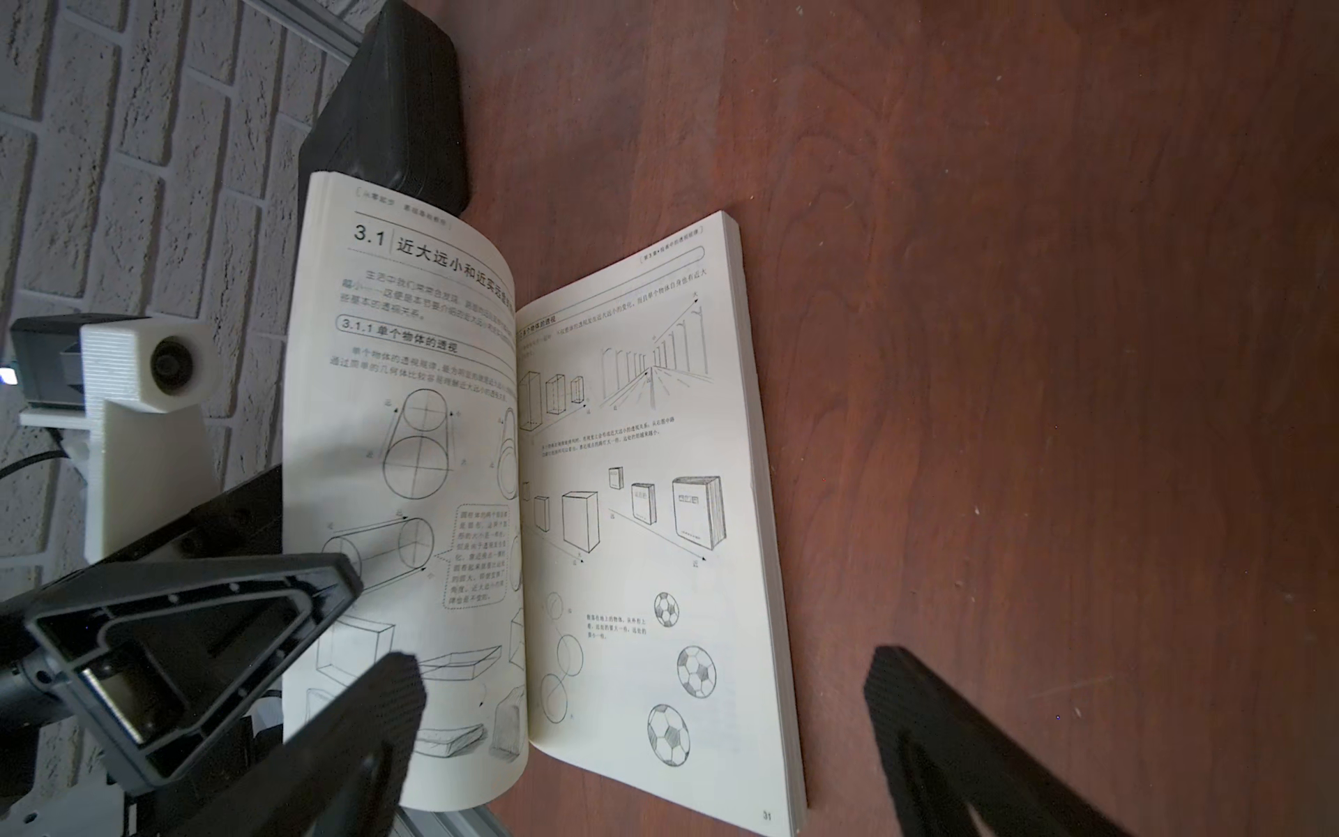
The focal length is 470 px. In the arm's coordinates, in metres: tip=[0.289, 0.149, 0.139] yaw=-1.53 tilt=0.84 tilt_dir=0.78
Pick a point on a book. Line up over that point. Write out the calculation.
Book: pixel (593, 568)
Where the gripper would land: (840, 569)
Error right in the image ≈ -0.133 m
Error up in the image ≈ -0.013 m
Image right, in the arm's axes = (cos(yaw), sin(yaw)) = (cos(-1.53), sin(-1.53)) = (0.041, -0.999)
Image up, in the arm's axes = (-sin(yaw), cos(yaw)) = (0.999, 0.041)
Move = error right × image right + error up × image up = -0.133 × (0.041, -0.999) + (-0.013) × (0.999, 0.041) = (-0.018, 0.132) m
Goal = tip + move = (0.289, 0.149) + (-0.018, 0.132) = (0.271, 0.281) m
Length of the move = √((-0.018)² + 0.132²) = 0.133 m
Lined up to begin with (within 0.02 m)? 0.133 ≥ 0.02, so no
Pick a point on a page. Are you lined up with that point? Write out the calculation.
Page: pixel (402, 323)
Where the gripper would land: (840, 569)
Error right in the image ≈ -0.160 m
Error up in the image ≈ 0.102 m
Image right, in the arm's axes = (cos(yaw), sin(yaw)) = (cos(-1.53), sin(-1.53)) = (0.041, -0.999)
Image up, in the arm's axes = (-sin(yaw), cos(yaw)) = (0.999, 0.041)
Move = error right × image right + error up × image up = -0.160 × (0.041, -0.999) + 0.102 × (0.999, 0.041) = (0.095, 0.164) m
Goal = tip + move = (0.289, 0.149) + (0.095, 0.164) = (0.384, 0.313) m
Length of the move = √(0.095² + 0.164²) = 0.190 m
Lined up (within 0.02 m)? 0.190 ≥ 0.02, so no
